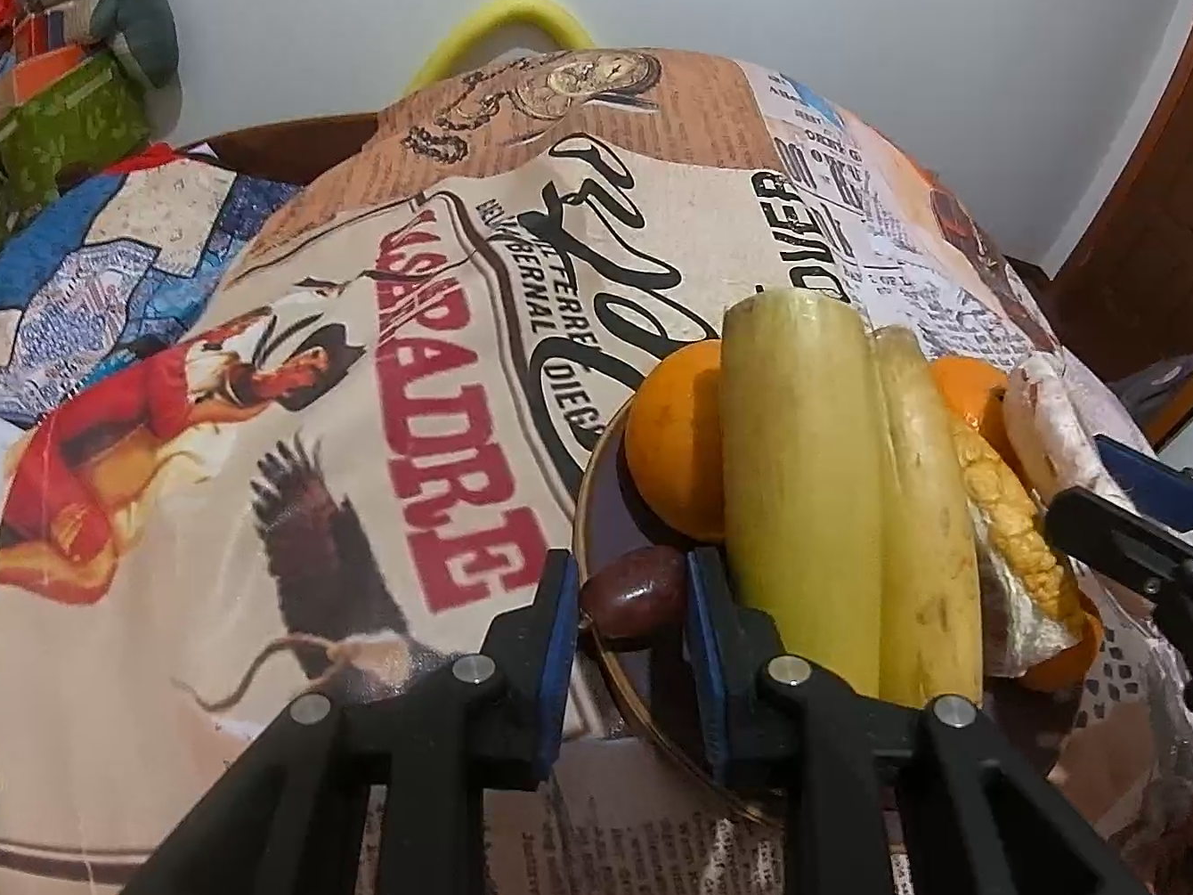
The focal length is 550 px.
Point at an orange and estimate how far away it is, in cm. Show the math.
Location: (673, 421)
Opposite edges: (671, 353), (675, 528)
Size in the image = sqrt((675 - 671)^2 + (528 - 353)^2) = 175 px
True size ≈ 4.9 cm
Depth = focal length * true size / size in the image = 550 * 4.9 / 175 = 15.4 cm
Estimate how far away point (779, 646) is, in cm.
8.8
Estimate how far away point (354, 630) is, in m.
0.115
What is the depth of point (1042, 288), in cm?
180.5
